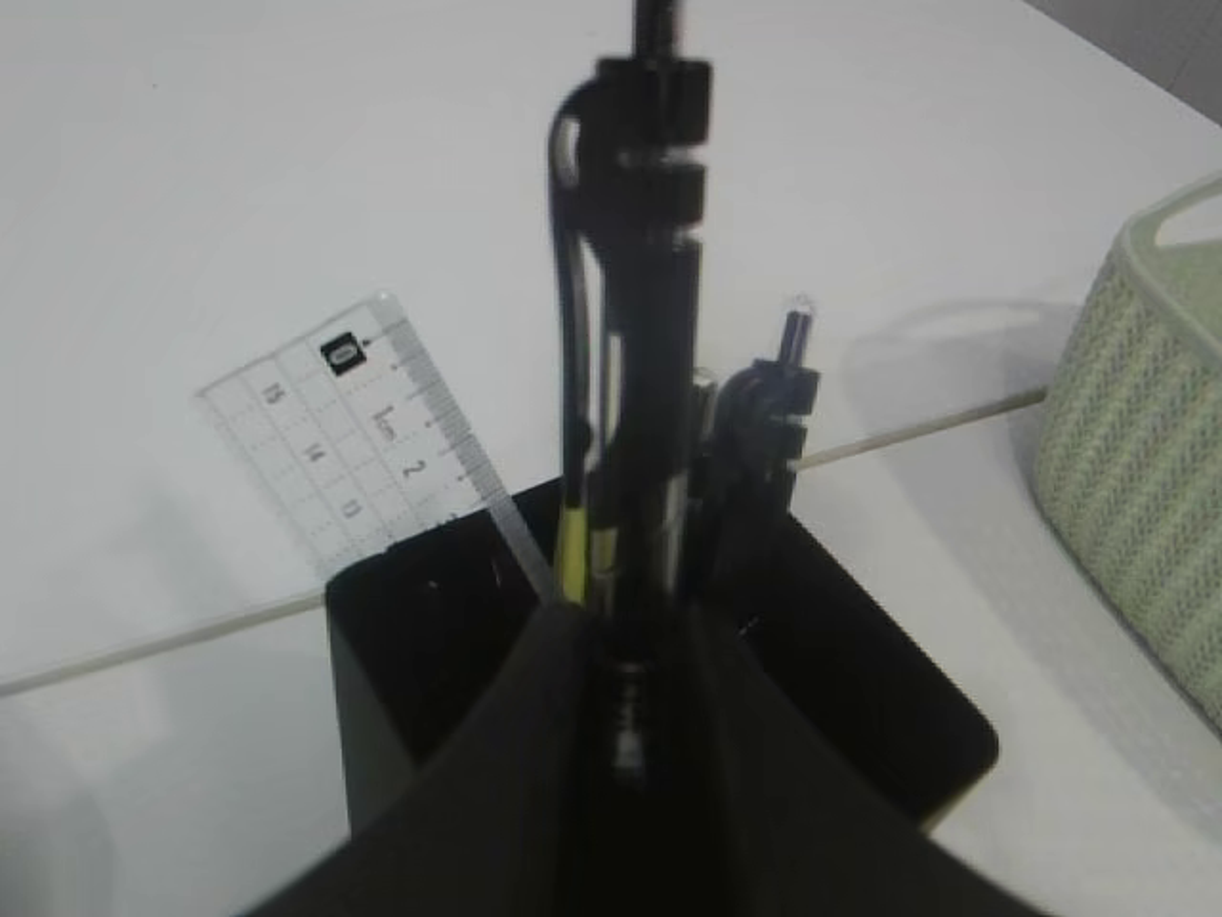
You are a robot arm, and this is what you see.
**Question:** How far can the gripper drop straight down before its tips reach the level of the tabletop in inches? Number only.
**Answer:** 4.5

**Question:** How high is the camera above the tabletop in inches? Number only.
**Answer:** 8.7

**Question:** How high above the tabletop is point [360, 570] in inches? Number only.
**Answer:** 4.0

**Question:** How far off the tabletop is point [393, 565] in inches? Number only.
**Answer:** 4.0

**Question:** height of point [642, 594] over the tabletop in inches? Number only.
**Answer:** 5.4

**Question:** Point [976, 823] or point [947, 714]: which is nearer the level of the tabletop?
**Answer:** point [976, 823]

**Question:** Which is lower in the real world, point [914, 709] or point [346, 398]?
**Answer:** point [914, 709]

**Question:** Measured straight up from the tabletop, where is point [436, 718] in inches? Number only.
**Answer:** 4.0

